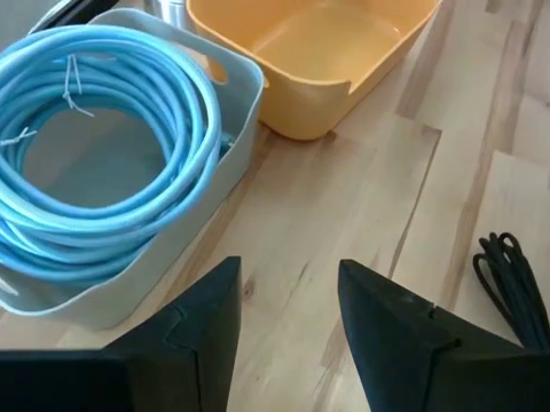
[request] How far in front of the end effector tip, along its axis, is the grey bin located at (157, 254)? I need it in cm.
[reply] ~10.4 cm.
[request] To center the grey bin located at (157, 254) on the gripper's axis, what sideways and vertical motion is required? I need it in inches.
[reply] 2.8 in to the left and 1.8 in down.
